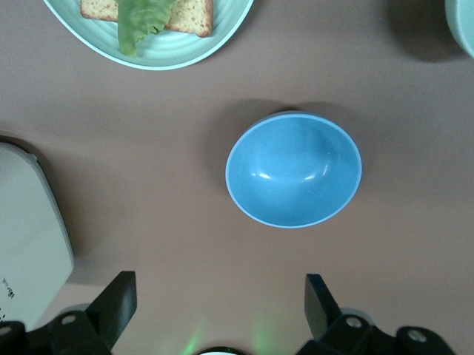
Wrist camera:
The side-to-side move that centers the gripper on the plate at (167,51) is 0.059m left.
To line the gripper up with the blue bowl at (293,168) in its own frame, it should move 0.074m right and 0.061m up.
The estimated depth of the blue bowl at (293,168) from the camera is 0.337m.
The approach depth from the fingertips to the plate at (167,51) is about 0.126m.
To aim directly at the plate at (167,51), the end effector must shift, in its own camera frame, up.
